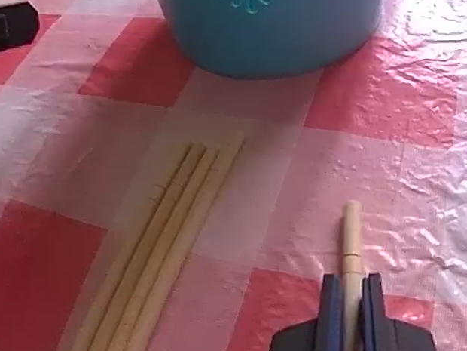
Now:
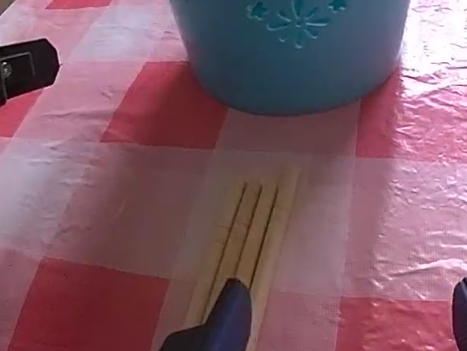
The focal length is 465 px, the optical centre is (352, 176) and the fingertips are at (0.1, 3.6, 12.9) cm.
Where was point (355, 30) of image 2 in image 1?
out of view
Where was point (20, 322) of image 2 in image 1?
out of view
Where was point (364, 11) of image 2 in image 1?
out of view
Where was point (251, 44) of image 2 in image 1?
[208, 8]
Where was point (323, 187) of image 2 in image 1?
[263, 155]
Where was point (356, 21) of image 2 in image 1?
out of view
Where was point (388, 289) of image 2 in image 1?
[300, 266]
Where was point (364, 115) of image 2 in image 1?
[324, 84]
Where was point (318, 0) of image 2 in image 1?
out of view
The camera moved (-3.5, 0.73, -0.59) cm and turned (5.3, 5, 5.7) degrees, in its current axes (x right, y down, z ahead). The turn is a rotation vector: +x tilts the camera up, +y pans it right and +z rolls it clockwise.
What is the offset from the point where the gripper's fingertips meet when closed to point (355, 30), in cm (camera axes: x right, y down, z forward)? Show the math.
Match in image 1: out of view, so can't triangulate
Depth by eye ~ 16.4 cm
Right of the camera ~ 0.1 cm
Down from the camera ~ -5.3 cm
Offset = (right, down, depth) - fingertips = (0.1, -5.3, 16.4) - (0.1, 3.6, 12.9) = (0.0, -8.9, 3.5) cm
Is that point where the fingertips would close? no
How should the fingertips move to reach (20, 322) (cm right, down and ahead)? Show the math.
Match in image 1: out of view, so can't triangulate
Depth by eye ~ 12.3 cm
Right of the camera ~ -11.4 cm
Down from the camera ~ 5.0 cm
Offset = (right, down, depth) - fingertips = (-11.4, 5.0, 12.3) - (0.1, 3.6, 12.9) = (-11.5, 1.4, -0.6) cm
Is that point where the fingertips would close? no
